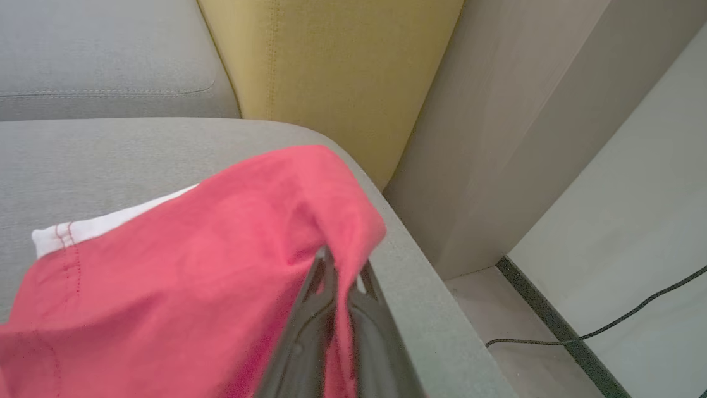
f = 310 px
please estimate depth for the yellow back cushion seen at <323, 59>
Roughly 441 mm.
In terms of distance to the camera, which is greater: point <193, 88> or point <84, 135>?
Point <193, 88>, it's more distant.
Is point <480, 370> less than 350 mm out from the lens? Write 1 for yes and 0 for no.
1
